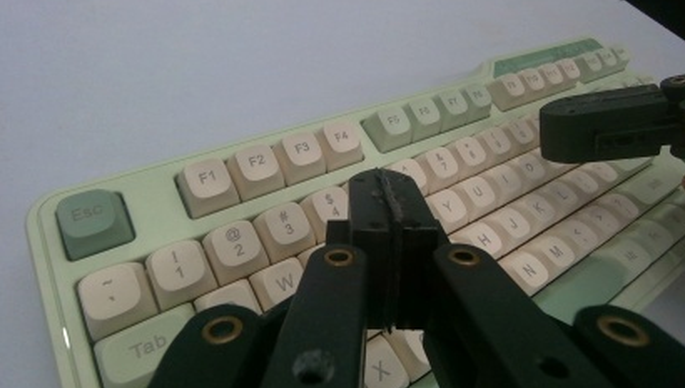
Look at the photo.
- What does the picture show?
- A black robotic gripper is held over a pale green keyboard with cream and green keys on a plain pale surface.
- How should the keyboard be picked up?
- By its edges, without pressing keys
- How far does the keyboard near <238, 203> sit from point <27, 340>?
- approximately 8.4 cm
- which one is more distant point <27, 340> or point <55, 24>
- point <55, 24>
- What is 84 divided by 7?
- 12
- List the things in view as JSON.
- ["keyboard", "black gripper", "black arm-like object", "pale table surface"]
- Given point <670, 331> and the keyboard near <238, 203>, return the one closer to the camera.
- the keyboard near <238, 203>
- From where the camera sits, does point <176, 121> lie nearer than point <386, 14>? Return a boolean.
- true
